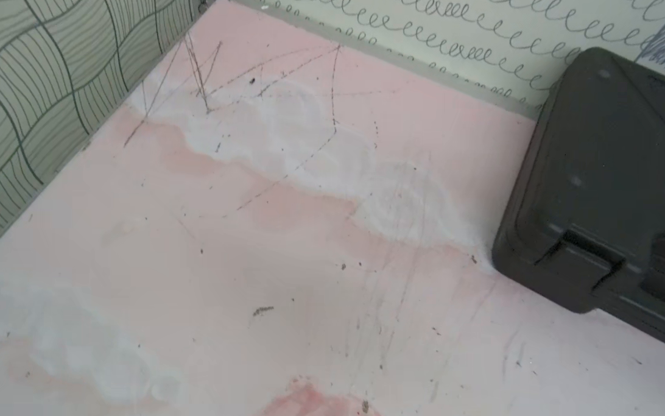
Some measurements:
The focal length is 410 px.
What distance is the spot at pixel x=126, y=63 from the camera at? The spot at pixel x=126, y=63 sits about 38.5 cm away.
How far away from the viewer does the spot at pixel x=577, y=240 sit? Somewhere near 24.3 cm.
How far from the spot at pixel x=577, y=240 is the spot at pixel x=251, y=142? They're about 23.6 cm apart.
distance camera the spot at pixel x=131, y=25 37.6 cm.
